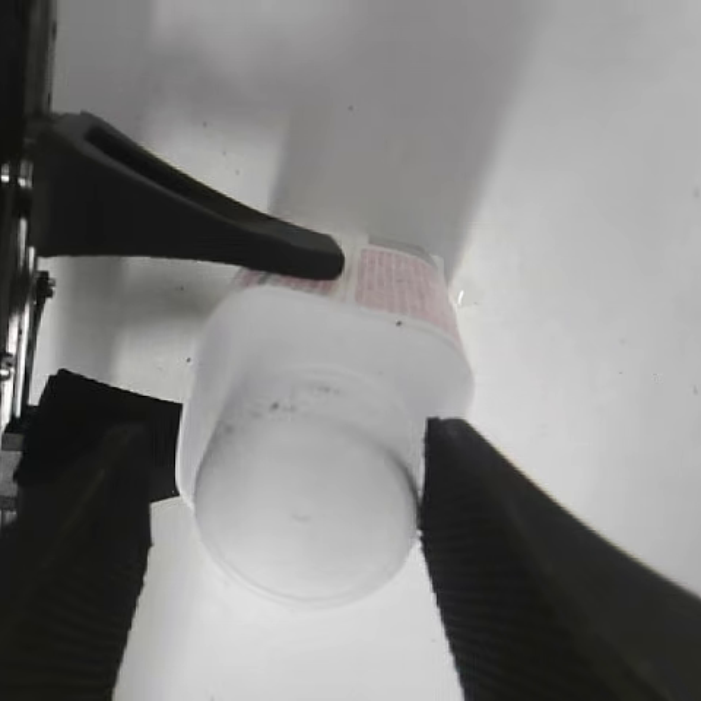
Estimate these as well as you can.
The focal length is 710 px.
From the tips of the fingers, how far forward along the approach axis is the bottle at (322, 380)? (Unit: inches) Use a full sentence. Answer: Measured along the approach axis, the fingertips are short of the bottle at (322, 380) by 0.5 in.
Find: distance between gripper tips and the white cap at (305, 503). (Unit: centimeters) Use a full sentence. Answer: The separation between the fingertips and the white cap at (305, 503) measures 0.6 cm.
